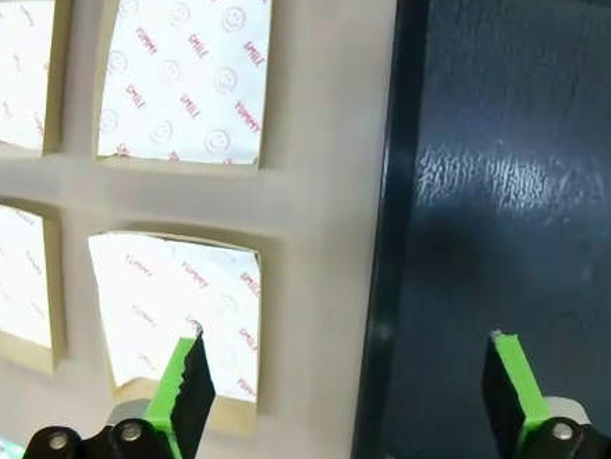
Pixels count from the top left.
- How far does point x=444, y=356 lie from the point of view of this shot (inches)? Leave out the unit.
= 13.1
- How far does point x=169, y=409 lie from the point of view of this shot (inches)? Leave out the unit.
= 4.9
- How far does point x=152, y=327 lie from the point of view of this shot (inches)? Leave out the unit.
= 15.2
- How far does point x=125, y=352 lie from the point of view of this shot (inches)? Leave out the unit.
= 15.3
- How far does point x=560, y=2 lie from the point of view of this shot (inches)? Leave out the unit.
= 10.8
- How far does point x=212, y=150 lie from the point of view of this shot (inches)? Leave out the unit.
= 13.8
